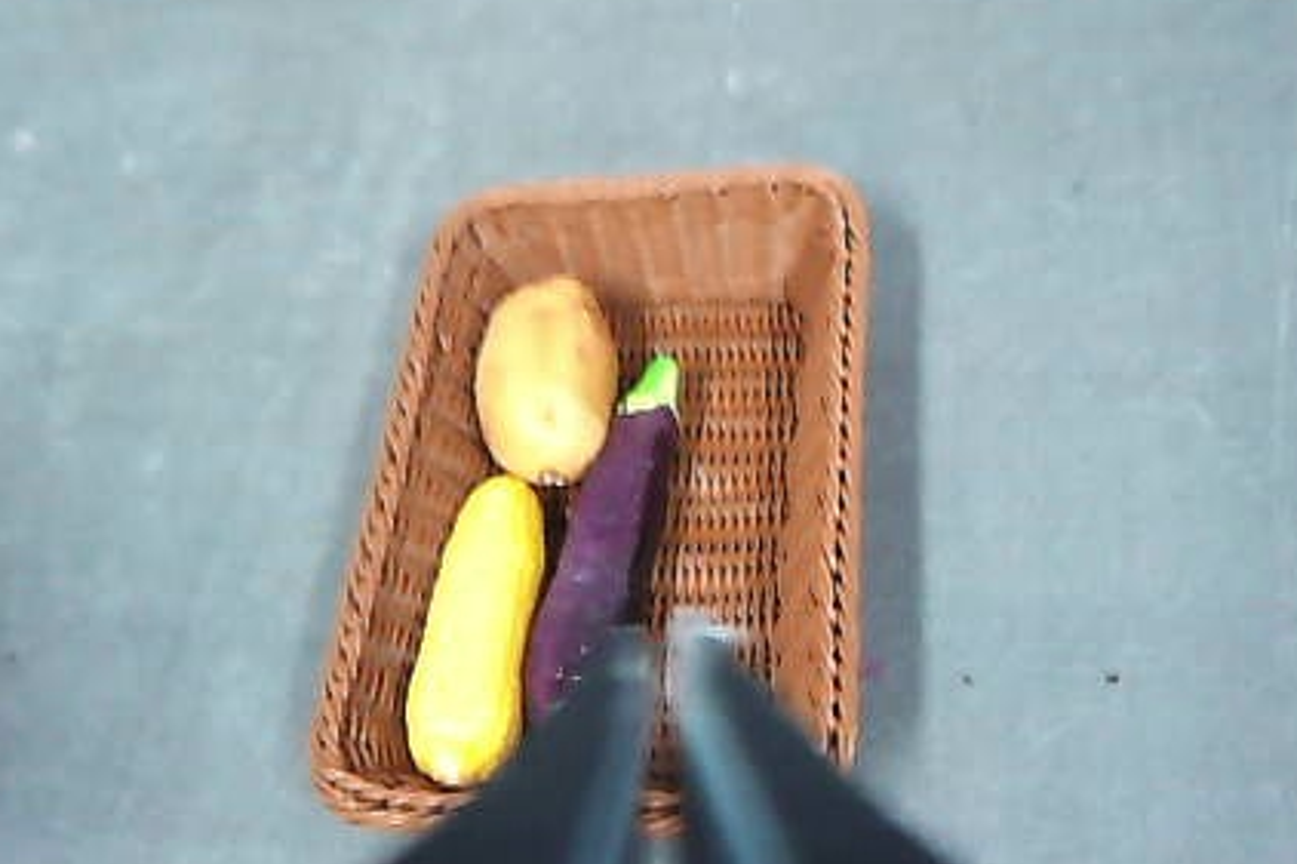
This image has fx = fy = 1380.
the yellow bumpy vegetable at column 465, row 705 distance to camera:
0.48 m
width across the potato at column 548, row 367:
0.06 m
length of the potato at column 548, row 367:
0.09 m
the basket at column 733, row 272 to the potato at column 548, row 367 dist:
0.11 m
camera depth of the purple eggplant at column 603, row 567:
0.52 m
